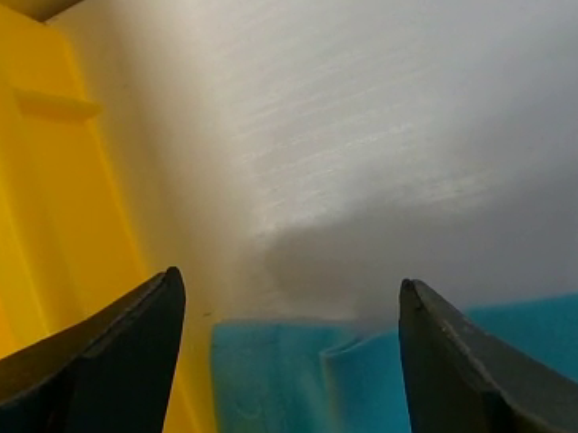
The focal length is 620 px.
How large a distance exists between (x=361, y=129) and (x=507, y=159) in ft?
0.129

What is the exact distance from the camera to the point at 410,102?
0.165 metres

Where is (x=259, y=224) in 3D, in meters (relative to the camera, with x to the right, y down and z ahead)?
(-0.008, 0.002, 0.181)

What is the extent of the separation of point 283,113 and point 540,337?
92 mm

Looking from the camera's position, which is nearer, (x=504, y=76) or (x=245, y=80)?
(x=504, y=76)

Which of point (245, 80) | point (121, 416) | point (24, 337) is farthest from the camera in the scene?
point (245, 80)

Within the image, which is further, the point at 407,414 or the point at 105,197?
the point at 105,197

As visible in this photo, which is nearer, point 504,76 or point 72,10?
point 504,76

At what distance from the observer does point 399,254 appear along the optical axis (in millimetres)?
168

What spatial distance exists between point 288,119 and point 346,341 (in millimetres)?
64

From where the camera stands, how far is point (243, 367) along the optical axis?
17.6 centimetres

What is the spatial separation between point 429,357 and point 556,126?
0.075m

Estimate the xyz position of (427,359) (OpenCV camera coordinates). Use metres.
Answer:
(0.026, 0.026, 0.114)

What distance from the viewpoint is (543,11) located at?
0.500ft

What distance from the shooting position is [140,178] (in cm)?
19.3

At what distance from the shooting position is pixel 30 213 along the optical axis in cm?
13.5

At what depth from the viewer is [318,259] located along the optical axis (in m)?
0.176

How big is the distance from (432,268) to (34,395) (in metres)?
0.113

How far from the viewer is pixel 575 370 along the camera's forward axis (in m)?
0.153

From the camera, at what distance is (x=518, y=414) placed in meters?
0.069

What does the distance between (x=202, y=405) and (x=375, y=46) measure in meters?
0.113

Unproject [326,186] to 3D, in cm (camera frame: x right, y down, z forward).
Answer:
(1.1, -0.8, 17.4)

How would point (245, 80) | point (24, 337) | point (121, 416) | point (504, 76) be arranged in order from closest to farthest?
1. point (121, 416)
2. point (24, 337)
3. point (504, 76)
4. point (245, 80)
